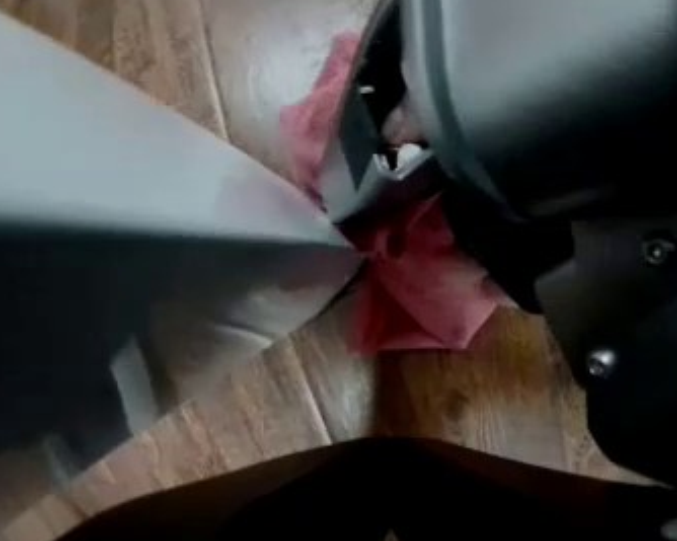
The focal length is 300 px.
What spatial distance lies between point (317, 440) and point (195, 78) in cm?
30.1

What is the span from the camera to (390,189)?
0.330 ft

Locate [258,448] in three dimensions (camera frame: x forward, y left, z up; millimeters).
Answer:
(223, 68, -142)

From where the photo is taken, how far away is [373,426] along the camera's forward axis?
0.202m

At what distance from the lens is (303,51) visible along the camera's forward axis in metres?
0.203

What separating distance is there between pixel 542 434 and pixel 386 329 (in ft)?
0.473

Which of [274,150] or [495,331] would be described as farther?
[274,150]

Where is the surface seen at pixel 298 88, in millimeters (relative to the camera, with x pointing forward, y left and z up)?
(205, 31, 130)

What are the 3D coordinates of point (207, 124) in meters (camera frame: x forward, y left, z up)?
(0.220, 0.101, 0.111)

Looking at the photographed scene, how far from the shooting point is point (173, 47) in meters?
0.225

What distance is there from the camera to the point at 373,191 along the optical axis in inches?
4.04

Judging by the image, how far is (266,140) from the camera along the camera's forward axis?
0.692 ft

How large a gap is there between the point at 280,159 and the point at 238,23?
0.432ft

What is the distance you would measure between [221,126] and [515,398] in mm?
291

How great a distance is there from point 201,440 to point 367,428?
0.146m

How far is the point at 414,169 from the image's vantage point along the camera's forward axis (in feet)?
0.296

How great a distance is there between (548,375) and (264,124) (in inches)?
10.58

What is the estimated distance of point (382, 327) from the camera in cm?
19.1

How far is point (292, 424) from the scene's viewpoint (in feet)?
0.710
